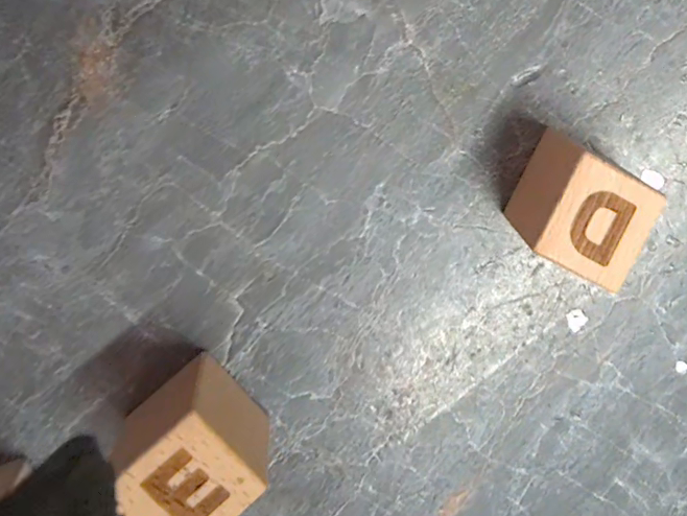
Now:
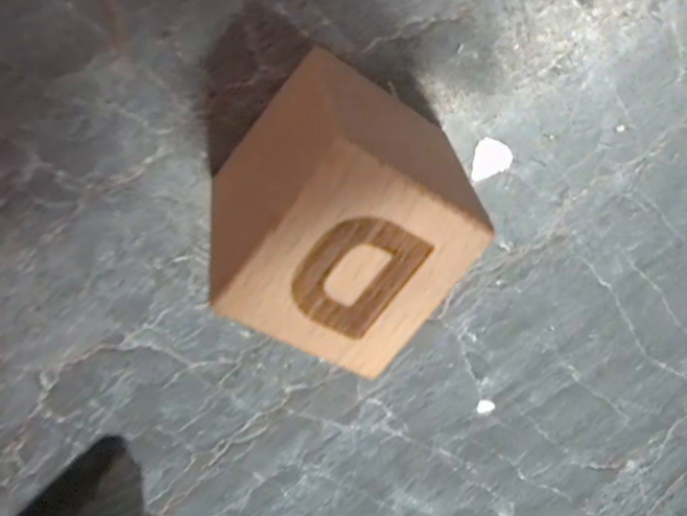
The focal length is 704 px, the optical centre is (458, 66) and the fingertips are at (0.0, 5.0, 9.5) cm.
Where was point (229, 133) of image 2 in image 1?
[509, 183]
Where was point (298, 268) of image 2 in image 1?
[571, 226]
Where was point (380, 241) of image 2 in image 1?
[609, 205]
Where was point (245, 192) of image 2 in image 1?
[528, 207]
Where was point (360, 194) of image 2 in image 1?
[595, 180]
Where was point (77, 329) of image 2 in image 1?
[439, 315]
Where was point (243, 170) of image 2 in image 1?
[522, 199]
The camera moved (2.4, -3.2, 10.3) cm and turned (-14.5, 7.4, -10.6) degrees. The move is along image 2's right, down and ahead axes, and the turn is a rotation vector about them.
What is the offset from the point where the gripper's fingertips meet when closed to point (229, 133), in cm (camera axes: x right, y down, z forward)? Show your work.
Same point in image 1: (509, 183)
Lens distortion: small
Corrected for the turn = (509, 183) rotated by (14.5, -7.4, 10.6) degrees = (412, 3)
Parallax in x = 412 - 229 = 183 px
Pixels from centre = 412 - 458 = -46 px
Depth = (focal length * move right - pixels from centre * move ahead) / parallax = (704 * 2.4 - (-46) * 10.3) / 183 = (1689.6 - (-473.8)) / 183 = 2163.4 / 183 = 11.8 cm
Right of the camera = (x - centre x) * depth / focal length = (229 - 458) * 11.8 / 704 = -3.8 cm
Down from the camera = (y - centre y) * depth / focal length = (133 - 66) * 11.8 / 704 = 1.1 cm
Offset = (right, down, depth) - fingertips = (-3.8, 1.1, 11.8) - (0.0, 5.0, 9.5) = (-3.8, -3.9, 2.3) cm
Would closing now pinch that exact spot? no
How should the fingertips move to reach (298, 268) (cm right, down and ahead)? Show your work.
Same point in image 1: (571, 226)
Lens distortion: small
Corrected for the turn = (571, 226) rotated by (14.5, -7.4, 10.6) degrees = (463, 54)
Parallax in y = 54 - 268 = -214 px
Pixels from centre = 54 - 66 = -12 px
Depth = (focal length * move down - pixels from centre * move ahead) / parallax = (704 * (-3.2) - (-12) * 10.3) / (-214) = (-2252.8 - (-123.6)) / (-214) = -2129.2 / (-214) = 9.9 cm
Right of the camera ~ -2.3 cm
Down from the camera ~ 2.7 cm
Offset = (right, down, depth) - fingertips = (-2.3, 2.7, 9.9) - (0.0, 5.0, 9.5) = (-2.3, -2.3, 0.4) cm
Would closing now pinch that exact spot? no
